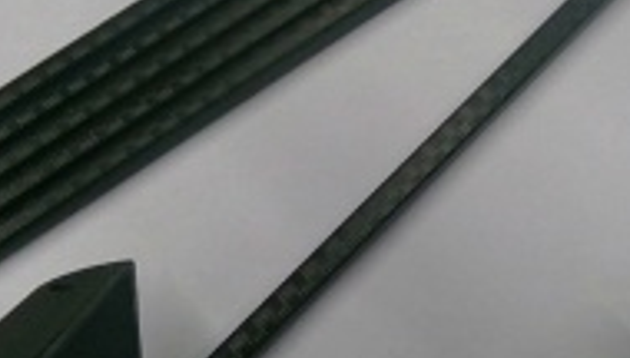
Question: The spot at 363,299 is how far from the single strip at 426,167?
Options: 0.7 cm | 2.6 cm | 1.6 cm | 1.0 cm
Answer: 2.6 cm

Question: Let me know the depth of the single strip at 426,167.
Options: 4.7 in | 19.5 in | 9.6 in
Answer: 4.7 in

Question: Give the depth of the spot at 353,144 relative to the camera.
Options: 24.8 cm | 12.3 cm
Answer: 12.3 cm

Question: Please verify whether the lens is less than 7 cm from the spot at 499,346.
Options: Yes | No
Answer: No

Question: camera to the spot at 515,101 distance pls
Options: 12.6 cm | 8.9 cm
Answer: 12.6 cm

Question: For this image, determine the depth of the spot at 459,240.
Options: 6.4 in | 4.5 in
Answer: 4.5 in

